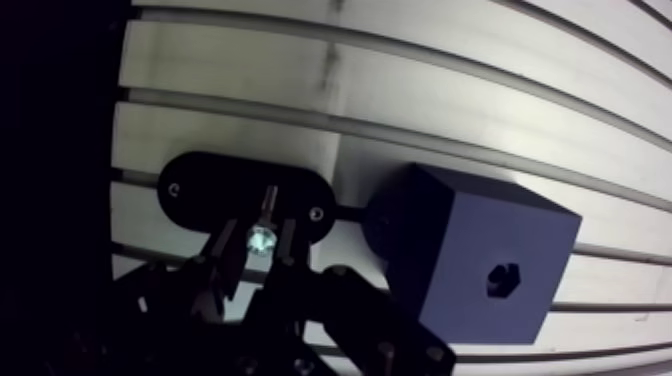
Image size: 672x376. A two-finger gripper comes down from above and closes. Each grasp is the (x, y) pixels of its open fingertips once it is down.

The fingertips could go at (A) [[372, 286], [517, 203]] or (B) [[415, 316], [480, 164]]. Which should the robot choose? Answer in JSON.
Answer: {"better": "B", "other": "finger_hits_object"}

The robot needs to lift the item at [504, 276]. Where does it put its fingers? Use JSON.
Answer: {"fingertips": [[424, 323], [472, 167]]}

